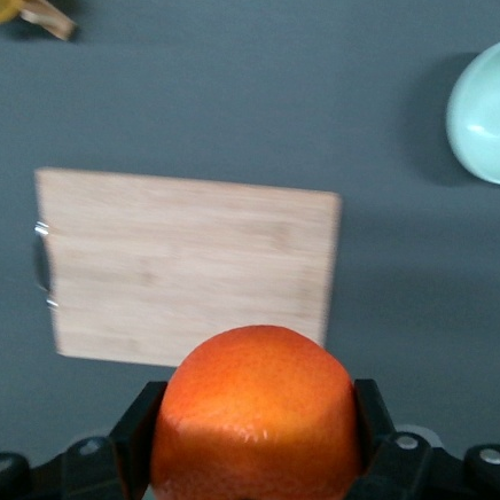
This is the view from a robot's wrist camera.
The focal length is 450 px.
1. From the camera's view, to reach the cutting board near (165, 263), which way must the orange near (255, 431) travel horizontally?
left
2. Image-space vertical direction needed to move the cutting board near (165, 263) onto the orange near (255, 431): up or down?
down
3. Using the cutting board near (165, 263) as the baseline, is the orange near (255, 431) closer to the camera or farther from it?
closer
